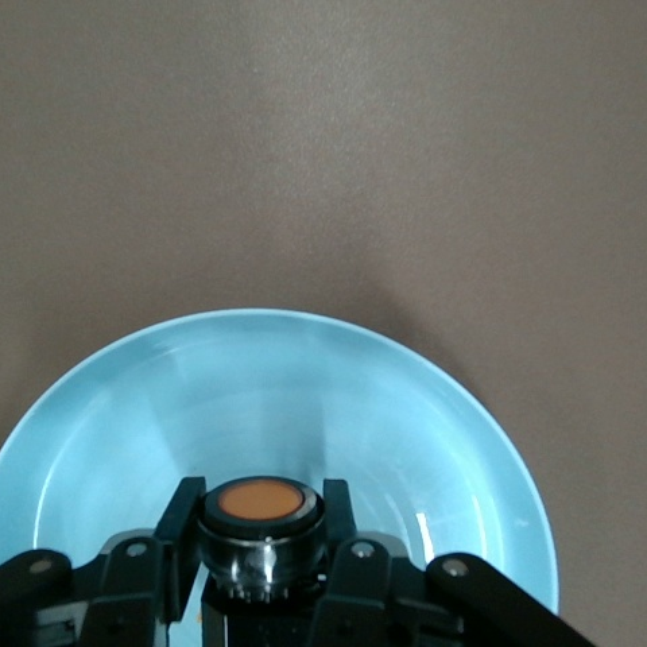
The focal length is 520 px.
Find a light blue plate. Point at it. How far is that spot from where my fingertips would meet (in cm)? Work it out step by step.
Where the fingertips would meet: pixel (262, 526), depth ≈ 16.4 cm
Light blue plate: pixel (220, 396), depth ≈ 17.5 cm
Forward = object depth - fingertip depth = 17.5 - 16.4 = 1.1 cm
Right of the fingertips ≈ -1.5 cm
Down from the fingertips ≈ -4.0 cm
Distance = √(forward² + right² + down²) = √(1.1² + (-1.5)² + (-4.0)²) = 4.4 cm
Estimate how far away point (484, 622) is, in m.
0.093
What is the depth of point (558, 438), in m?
0.177
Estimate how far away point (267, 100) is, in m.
0.168
